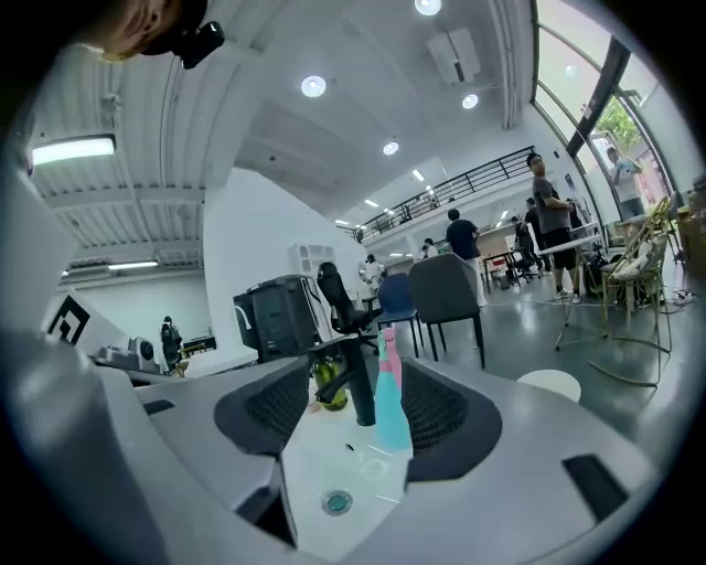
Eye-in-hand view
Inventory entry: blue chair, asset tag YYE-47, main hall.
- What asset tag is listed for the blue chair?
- YYE-47
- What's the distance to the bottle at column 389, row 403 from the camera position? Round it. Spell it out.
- Twenty-one centimetres.
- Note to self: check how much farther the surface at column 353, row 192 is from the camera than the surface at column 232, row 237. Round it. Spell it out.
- Five hundred three centimetres.
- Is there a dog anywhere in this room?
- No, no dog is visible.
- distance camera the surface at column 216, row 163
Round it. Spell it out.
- One hundred twenty-nine centimetres.
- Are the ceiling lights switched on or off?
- The ceiling lights are switched on.
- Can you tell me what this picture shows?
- A fisheye view over a gripper shows a white sink-like surface with a faucet and bottles, in a bright, high-ceilinged room with chairs and several people in the background.
